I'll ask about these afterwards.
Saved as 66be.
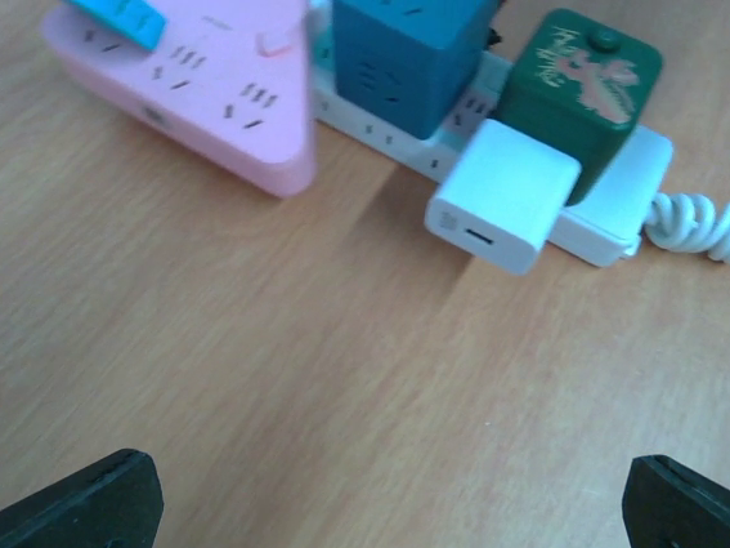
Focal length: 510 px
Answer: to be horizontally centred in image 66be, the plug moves left.
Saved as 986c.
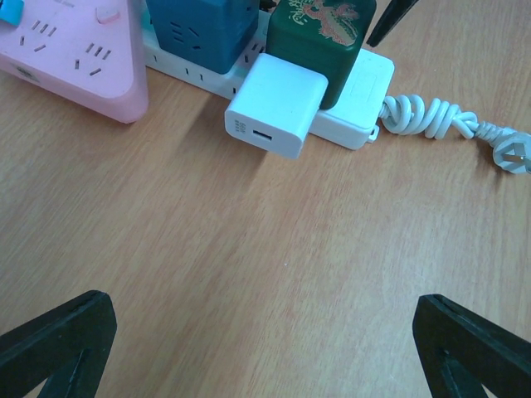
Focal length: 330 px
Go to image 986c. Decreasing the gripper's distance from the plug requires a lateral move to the right.
